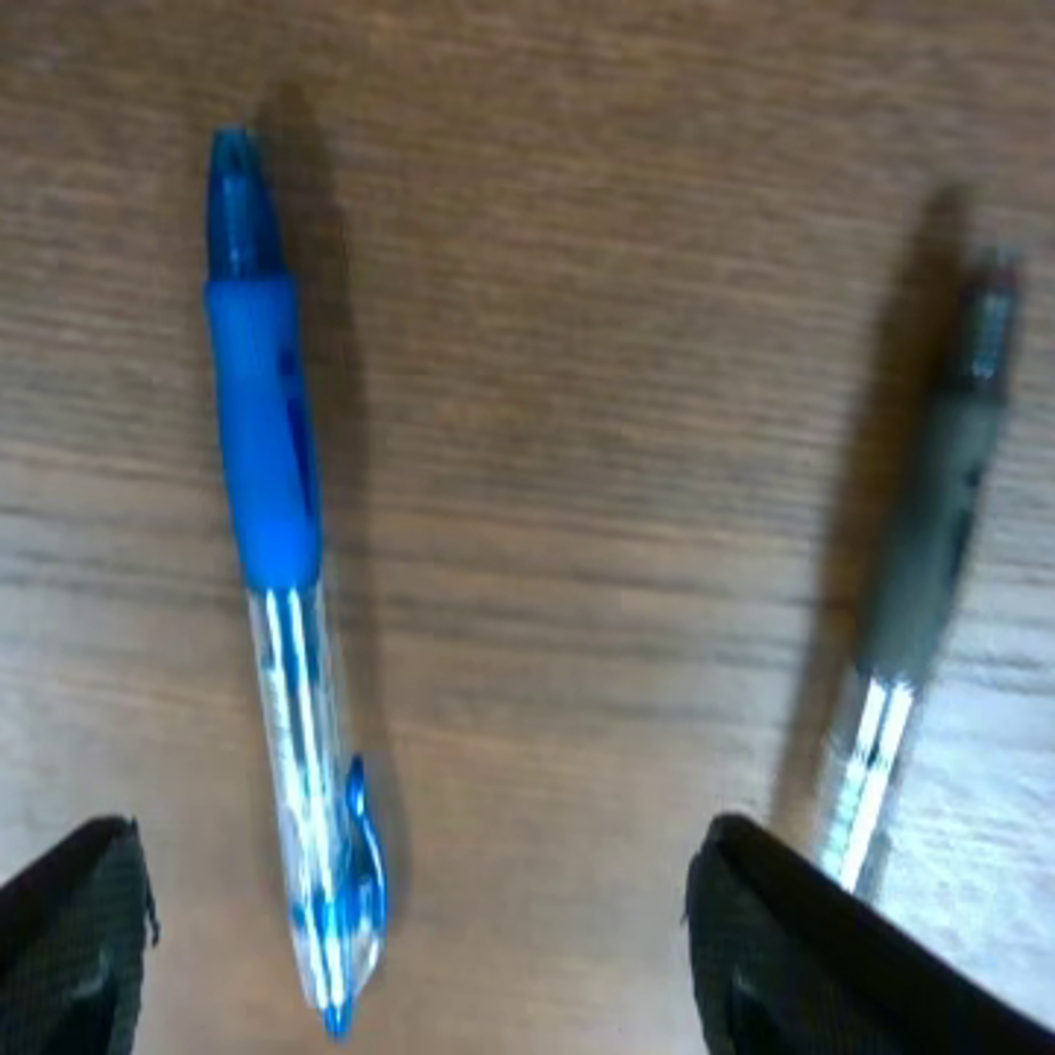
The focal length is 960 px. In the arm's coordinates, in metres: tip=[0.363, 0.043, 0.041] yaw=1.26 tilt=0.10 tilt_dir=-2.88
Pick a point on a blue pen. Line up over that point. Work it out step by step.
Blue pen: at (268, 443)
Spot straight below the gripper: (450, 637)
Error right in the image ~ -0.024 m
Error up in the image ~ 0.031 m
Image right, in the arm's axes = (cos(yaw), sin(yaw)) = (cos(1.26), sin(1.26)) = (0.306, 0.952)
Image up, in the arm's axes = (-sin(yaw), cos(yaw)) = (-0.952, 0.306)
Move = error right * image right + error up * image up = -0.024 * (0.306, 0.952) + 0.031 * (-0.952, 0.306) = (-0.037, -0.013) m
Target = tip + move = (0.363, 0.043) + (-0.037, -0.013) = (0.326, 0.030) m
Distance to move = sqrt((-0.037)**2 + (-0.013)**2) = 0.039 m
Already lined up (within 0.02 m)? 0.039 >= 0.02, so no
